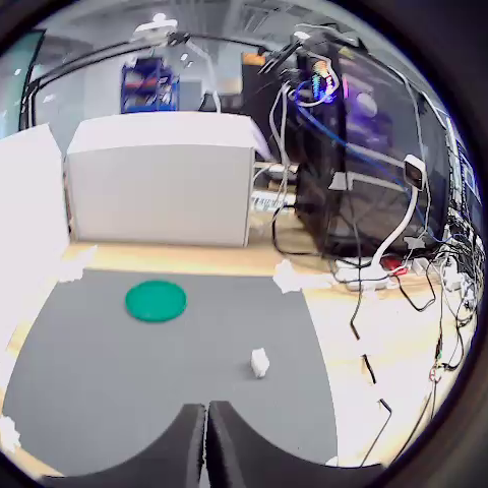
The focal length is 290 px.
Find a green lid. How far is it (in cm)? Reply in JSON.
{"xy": [154, 300], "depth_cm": 39.0}
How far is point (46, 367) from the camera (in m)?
0.27
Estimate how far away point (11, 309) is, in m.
0.31
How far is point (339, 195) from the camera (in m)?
0.43
